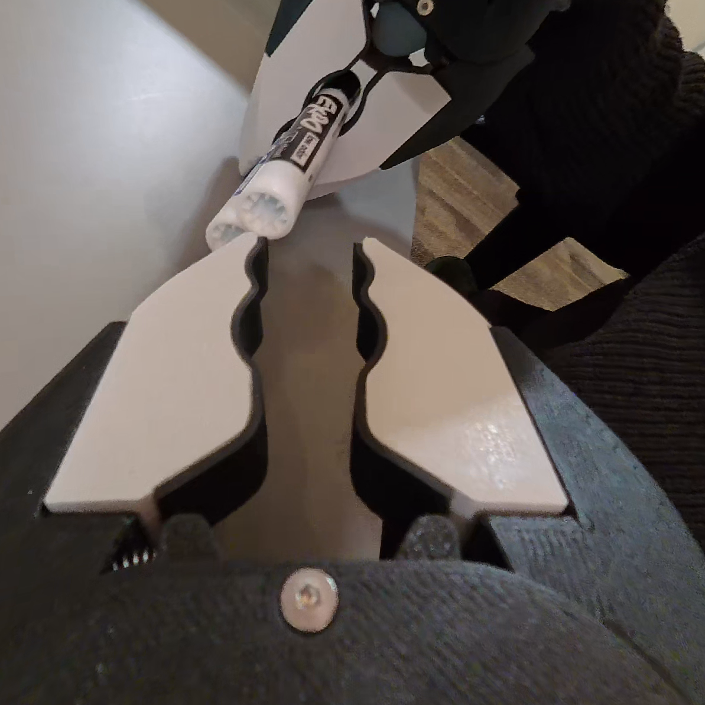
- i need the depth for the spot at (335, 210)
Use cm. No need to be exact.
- 26 centimetres.
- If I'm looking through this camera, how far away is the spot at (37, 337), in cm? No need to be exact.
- 14 centimetres.
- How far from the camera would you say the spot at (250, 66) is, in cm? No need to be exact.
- 26 centimetres.
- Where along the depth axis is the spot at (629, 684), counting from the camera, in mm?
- 52 millimetres.
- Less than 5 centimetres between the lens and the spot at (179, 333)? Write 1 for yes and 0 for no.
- 0
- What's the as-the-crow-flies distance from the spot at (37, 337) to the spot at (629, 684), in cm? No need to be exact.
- 16 centimetres.
